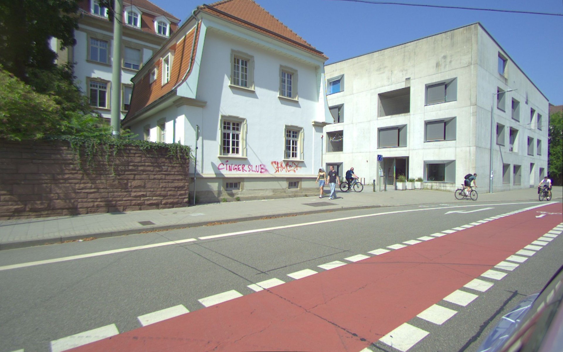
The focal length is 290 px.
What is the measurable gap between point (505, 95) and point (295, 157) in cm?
2559

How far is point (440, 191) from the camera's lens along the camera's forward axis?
23.1 metres

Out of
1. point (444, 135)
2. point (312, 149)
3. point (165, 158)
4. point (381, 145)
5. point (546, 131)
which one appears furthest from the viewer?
point (546, 131)

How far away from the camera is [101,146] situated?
9.63m

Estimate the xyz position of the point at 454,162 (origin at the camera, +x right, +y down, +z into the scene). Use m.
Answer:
(15.35, -0.84, 25.28)

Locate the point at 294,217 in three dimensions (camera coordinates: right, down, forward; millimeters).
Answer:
(577, 1508, 10147)

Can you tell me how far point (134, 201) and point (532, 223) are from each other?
13.1 meters

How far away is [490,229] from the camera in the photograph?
26.5 ft

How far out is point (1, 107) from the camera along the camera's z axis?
26.0ft

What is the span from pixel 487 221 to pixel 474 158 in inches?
691

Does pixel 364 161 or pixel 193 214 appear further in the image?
pixel 364 161

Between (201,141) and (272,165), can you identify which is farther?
(272,165)

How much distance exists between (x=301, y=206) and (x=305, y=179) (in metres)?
4.54

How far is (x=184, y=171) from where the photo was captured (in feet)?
37.6

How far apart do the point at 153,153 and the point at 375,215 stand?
332 inches

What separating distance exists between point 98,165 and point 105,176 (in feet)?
1.33

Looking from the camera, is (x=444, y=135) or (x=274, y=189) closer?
(x=274, y=189)

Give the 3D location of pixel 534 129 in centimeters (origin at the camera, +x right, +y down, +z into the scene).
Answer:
(3172, -511, 3589)

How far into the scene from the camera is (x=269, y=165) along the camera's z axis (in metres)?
15.2

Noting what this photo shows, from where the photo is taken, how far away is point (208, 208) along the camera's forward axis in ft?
36.4

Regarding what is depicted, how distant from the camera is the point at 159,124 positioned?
15.3 meters

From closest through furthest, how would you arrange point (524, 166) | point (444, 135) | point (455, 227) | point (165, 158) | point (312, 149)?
point (455, 227), point (165, 158), point (312, 149), point (444, 135), point (524, 166)

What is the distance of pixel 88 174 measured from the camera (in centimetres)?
945
